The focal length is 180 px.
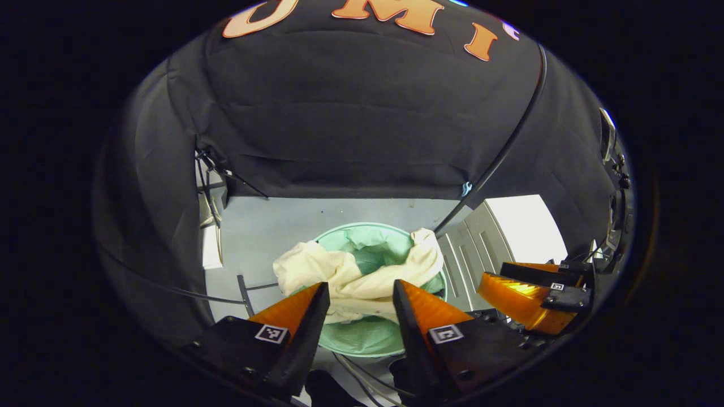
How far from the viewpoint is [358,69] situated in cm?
46.3

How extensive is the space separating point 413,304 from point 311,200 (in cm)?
101.7

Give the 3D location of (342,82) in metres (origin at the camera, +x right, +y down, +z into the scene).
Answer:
(-0.070, -0.509, 0.507)

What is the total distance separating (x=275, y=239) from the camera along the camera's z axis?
84.2cm

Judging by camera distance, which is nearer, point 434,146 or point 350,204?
point 434,146

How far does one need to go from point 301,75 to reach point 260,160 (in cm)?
52.0

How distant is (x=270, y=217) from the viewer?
0.922 m

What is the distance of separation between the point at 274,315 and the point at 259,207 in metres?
1.020

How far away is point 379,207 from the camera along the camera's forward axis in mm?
1121

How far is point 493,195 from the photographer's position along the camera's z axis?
3.094ft

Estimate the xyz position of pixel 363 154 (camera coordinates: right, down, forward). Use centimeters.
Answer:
(0.7, -28.5, 83.8)

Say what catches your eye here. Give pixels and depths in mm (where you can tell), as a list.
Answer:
- white cabinet (492, 243)
- thin black pole (507, 148)
- cream garment (350, 277)
- round pale-green laundry hamper (367, 338)
- floor (271, 226): 888 mm

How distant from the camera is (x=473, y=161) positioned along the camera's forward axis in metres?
0.790

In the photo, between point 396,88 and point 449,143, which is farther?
point 449,143

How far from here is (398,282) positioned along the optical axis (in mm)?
146

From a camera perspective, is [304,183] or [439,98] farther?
[304,183]

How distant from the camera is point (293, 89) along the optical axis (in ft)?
1.636

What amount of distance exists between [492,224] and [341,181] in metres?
0.781
